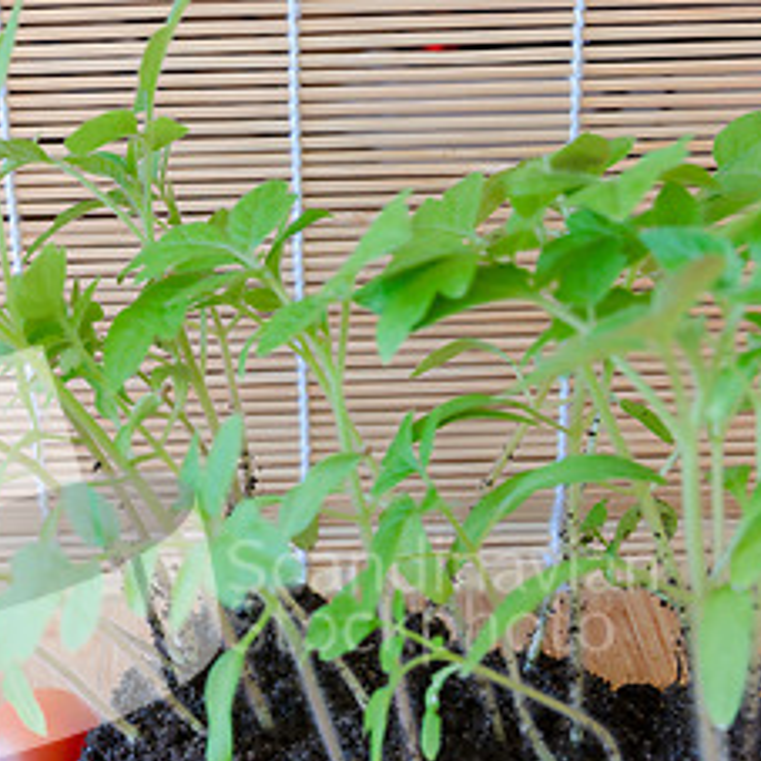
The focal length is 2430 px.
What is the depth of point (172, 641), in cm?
49.0
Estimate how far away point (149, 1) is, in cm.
52.8
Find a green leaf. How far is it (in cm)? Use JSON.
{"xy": [548, 481], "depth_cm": 39.6}
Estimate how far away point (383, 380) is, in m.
0.575
